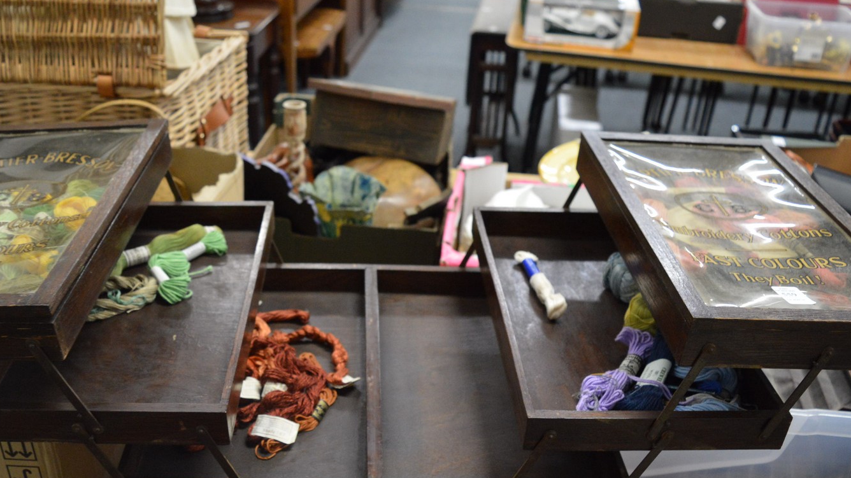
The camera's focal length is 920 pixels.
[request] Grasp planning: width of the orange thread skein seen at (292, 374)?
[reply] Somewhere near 9.6cm.
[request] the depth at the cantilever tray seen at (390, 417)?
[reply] I'd say 89.2cm.
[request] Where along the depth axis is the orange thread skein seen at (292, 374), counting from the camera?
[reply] 92.0cm.
